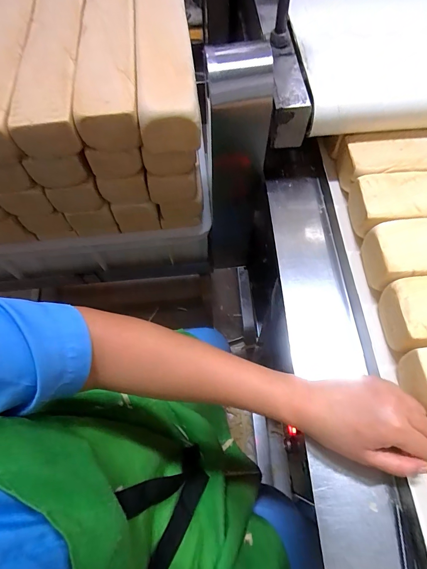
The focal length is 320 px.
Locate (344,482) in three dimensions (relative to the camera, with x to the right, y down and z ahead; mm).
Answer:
(126, 193, 304)

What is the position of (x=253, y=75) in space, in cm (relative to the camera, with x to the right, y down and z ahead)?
(4.8, -25.1, 39.5)

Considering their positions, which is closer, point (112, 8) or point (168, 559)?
point (168, 559)

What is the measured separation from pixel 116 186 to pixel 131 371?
31.6 centimetres

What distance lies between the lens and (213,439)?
0.554 m

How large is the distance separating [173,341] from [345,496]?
0.724ft

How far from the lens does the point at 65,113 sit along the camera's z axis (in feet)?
1.251

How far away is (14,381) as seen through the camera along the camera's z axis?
24.2 cm

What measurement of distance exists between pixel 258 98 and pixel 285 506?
66.5 centimetres

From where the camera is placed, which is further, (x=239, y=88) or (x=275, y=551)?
(x=275, y=551)

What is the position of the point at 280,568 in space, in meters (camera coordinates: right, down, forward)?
(0.098, 0.422, 0.460)

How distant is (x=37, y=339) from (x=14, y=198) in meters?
0.330

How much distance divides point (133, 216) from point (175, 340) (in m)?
0.319

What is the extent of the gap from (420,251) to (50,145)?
467 millimetres

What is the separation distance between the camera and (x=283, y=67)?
18.05 inches

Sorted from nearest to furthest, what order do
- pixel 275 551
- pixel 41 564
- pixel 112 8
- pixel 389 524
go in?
pixel 41 564
pixel 389 524
pixel 275 551
pixel 112 8

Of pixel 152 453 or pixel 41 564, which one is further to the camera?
pixel 152 453

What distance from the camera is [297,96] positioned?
1.369ft

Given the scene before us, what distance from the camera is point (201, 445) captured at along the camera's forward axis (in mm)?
537

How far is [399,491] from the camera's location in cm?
29.9

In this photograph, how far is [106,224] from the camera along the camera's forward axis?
22.71 inches

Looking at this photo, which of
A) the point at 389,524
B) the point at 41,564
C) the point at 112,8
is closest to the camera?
the point at 41,564

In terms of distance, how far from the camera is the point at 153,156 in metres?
0.437
